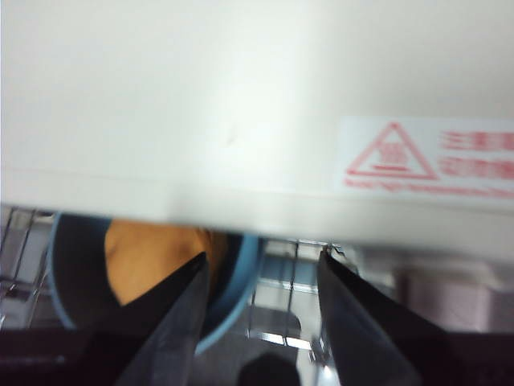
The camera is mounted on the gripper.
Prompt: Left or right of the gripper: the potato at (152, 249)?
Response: left

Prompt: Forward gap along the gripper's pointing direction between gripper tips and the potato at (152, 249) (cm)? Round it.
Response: 4

